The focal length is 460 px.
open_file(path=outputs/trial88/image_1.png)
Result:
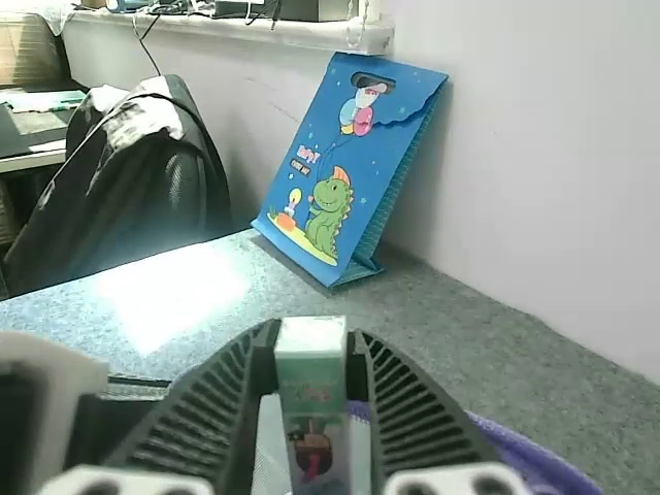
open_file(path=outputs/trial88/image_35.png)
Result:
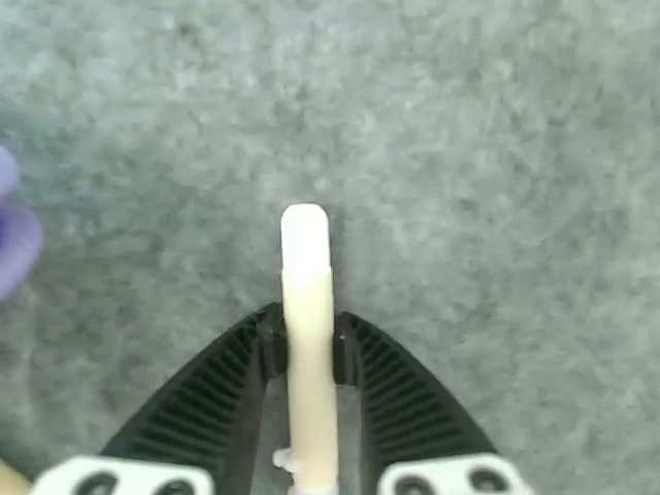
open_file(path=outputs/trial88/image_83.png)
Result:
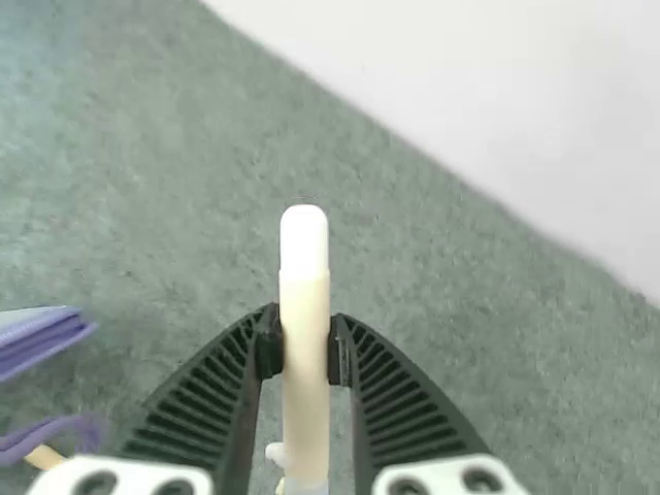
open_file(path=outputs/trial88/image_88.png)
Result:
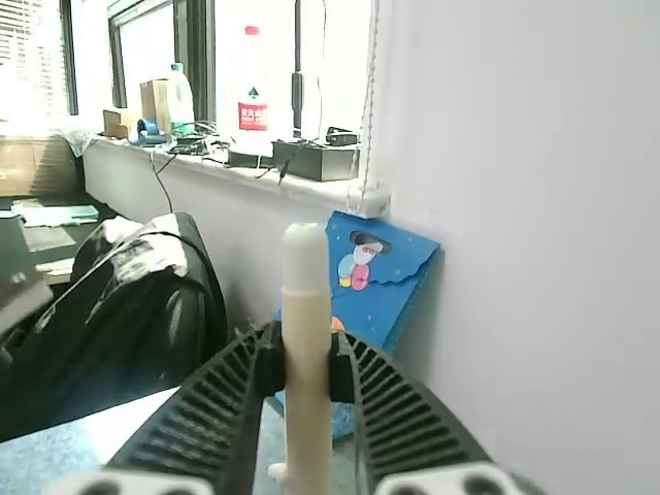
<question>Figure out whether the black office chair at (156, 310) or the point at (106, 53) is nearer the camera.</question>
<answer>The black office chair at (156, 310) is closest.</answer>
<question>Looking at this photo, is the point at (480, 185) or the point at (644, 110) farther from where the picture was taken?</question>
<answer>Looks like the point at (480, 185).</answer>
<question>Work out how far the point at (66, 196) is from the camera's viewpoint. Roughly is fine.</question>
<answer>I'd say 174 cm.</answer>
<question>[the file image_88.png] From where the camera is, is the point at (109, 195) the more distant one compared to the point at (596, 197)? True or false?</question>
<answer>True</answer>
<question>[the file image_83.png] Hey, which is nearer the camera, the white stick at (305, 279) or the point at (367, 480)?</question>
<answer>The point at (367, 480).</answer>
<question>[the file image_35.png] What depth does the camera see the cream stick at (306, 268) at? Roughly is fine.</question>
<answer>Estimated at 11 cm.</answer>
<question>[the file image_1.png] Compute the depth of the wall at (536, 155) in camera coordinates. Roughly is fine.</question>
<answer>Maybe 45 cm.</answer>
